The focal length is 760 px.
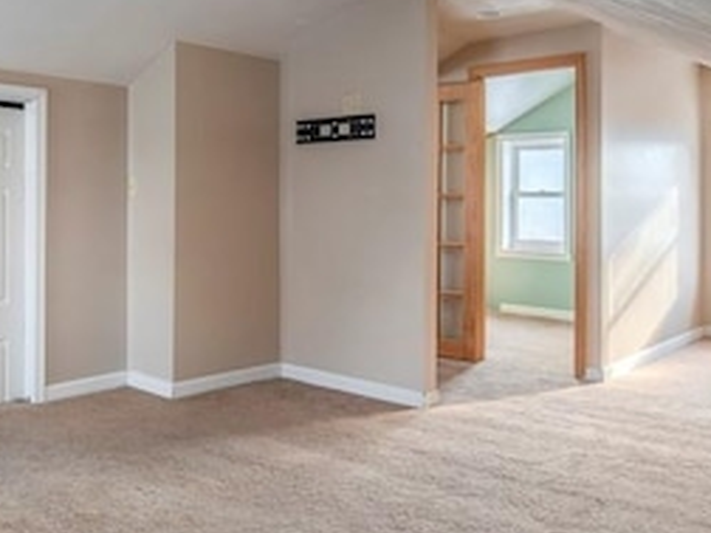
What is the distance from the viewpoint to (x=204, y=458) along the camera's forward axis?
12.8 feet

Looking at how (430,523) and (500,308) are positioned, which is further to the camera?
(500,308)

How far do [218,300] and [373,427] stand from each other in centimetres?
144

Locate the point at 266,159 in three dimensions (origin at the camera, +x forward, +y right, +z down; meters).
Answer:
(5.57, -0.69, -0.81)

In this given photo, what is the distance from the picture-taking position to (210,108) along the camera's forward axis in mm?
5118

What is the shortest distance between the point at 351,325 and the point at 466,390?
36.5 inches

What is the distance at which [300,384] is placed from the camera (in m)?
5.53

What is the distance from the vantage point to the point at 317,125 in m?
5.41

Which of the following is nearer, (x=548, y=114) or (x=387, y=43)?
(x=387, y=43)

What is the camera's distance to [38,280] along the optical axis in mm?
4715

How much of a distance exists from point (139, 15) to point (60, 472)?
2.68m

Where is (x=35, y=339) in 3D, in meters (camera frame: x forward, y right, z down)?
(4.75, -2.12, 0.48)

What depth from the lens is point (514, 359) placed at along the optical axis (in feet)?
22.0

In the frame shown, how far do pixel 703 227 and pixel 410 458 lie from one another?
5131mm

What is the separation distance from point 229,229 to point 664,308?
3935mm

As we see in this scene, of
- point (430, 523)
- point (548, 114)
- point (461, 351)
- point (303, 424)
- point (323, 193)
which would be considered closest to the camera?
point (430, 523)

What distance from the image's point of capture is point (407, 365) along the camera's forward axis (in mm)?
5102

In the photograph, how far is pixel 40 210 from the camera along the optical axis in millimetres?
4693

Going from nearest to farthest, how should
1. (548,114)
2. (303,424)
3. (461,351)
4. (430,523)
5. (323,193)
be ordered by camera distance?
(430,523) < (303,424) < (323,193) < (461,351) < (548,114)

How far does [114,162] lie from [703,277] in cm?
582

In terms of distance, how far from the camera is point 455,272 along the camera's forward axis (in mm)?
6844

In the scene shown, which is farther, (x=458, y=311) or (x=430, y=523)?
(x=458, y=311)

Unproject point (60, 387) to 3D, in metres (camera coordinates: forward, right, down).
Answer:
(4.89, -1.99, 0.81)
